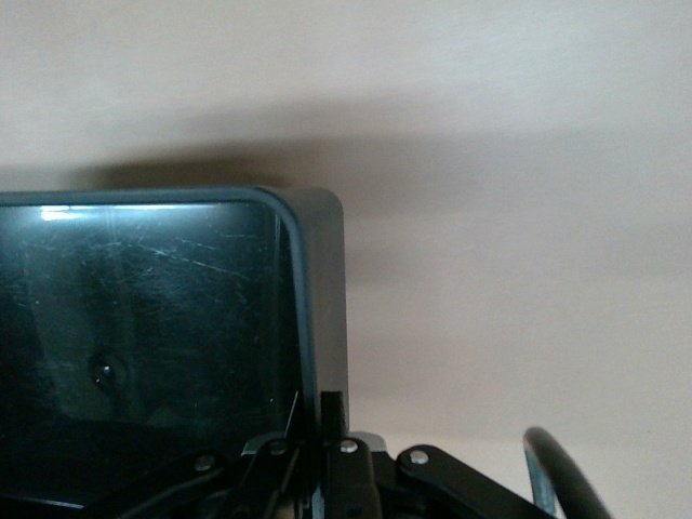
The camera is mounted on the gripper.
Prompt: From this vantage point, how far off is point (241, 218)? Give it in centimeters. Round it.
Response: 21 cm, roughly.

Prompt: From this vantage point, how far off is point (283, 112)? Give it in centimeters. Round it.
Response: 29 cm, roughly.

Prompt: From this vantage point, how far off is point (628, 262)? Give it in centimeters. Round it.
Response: 29 cm, roughly.

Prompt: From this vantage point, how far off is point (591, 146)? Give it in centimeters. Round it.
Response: 27 cm, roughly.

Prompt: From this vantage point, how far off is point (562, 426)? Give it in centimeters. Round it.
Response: 35 cm, roughly.

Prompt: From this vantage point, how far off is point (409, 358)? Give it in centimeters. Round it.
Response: 35 cm, roughly.

